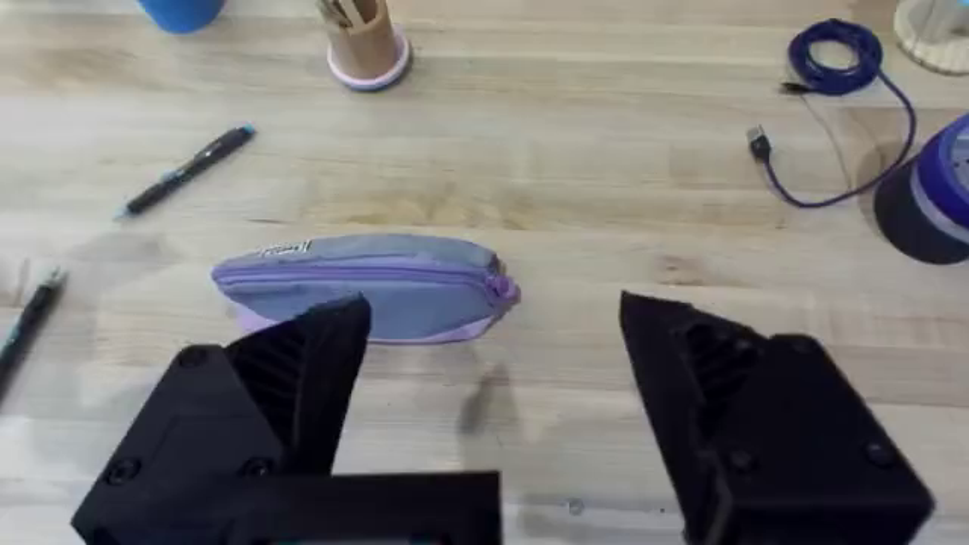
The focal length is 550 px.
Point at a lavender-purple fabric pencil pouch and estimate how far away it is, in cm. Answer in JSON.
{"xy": [435, 286], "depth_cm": 38.5}
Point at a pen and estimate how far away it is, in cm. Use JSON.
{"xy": [236, 137], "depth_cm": 52.4}
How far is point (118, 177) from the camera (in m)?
0.523
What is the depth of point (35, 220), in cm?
51.2
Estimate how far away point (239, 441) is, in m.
0.113
